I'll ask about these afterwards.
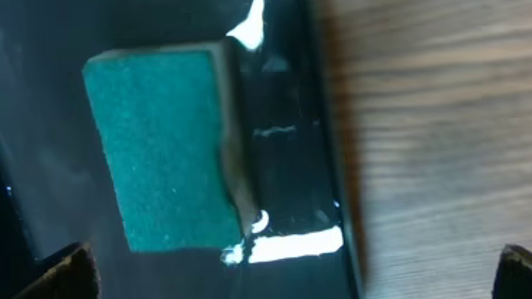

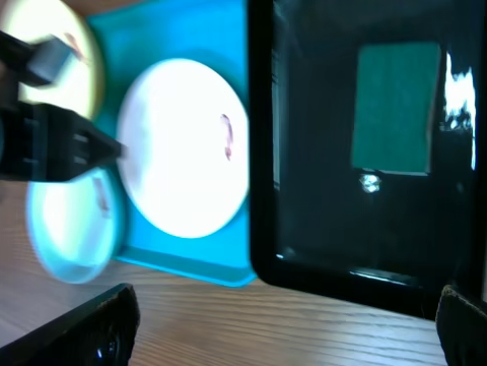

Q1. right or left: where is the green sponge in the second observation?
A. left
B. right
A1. B

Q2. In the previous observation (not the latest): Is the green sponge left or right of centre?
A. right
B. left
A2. B

